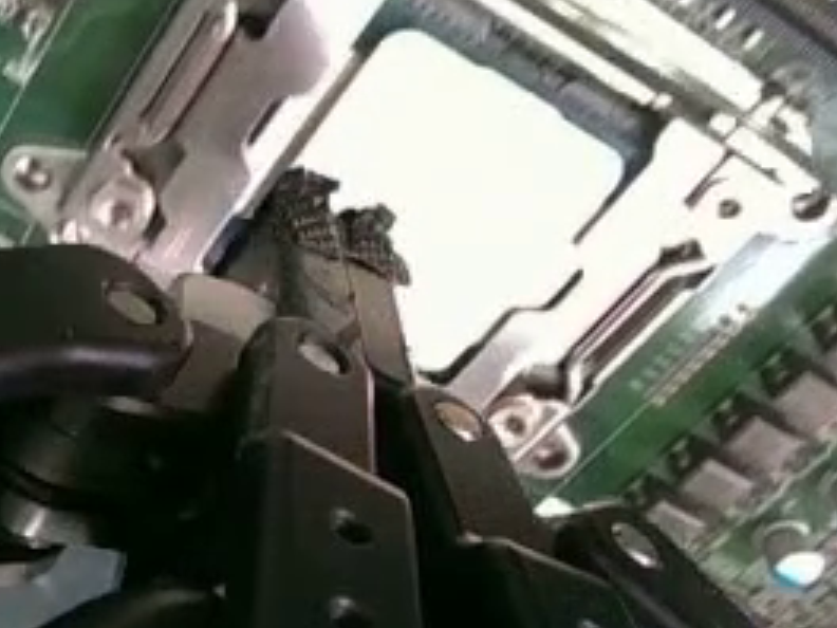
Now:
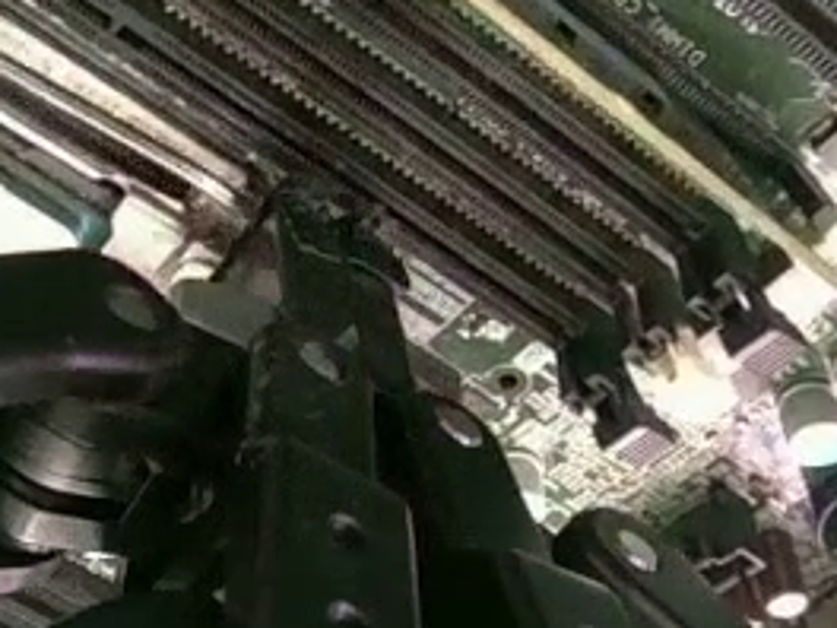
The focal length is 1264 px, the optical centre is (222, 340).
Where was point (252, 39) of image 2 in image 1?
out of view
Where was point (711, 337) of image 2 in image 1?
out of view
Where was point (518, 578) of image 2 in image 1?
on the gripper
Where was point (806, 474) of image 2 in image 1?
out of view
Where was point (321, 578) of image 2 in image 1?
on the gripper
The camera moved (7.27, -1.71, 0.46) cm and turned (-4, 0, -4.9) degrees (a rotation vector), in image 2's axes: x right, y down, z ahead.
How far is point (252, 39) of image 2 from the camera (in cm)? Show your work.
Same point in image 1: out of view, so can't triangulate
Estimated depth ≈ 14.3 cm
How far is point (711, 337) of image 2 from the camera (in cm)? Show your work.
Same point in image 1: out of view, so can't triangulate
Estimated depth ≈ 14.8 cm
